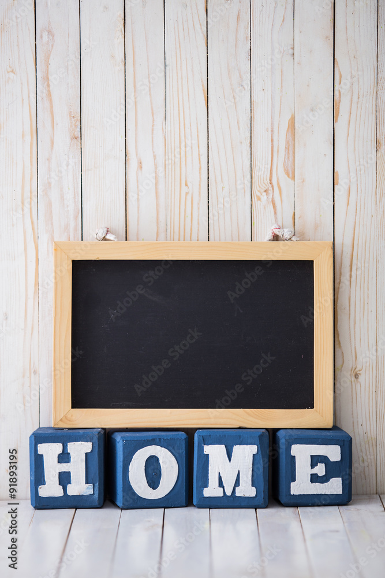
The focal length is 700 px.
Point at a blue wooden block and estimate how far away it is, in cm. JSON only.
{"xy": [148, 469], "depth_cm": 64.3}
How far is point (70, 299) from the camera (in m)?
0.652
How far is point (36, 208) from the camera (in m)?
0.679
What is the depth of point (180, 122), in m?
0.677
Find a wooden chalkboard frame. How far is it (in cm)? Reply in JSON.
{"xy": [198, 414], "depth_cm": 65.5}
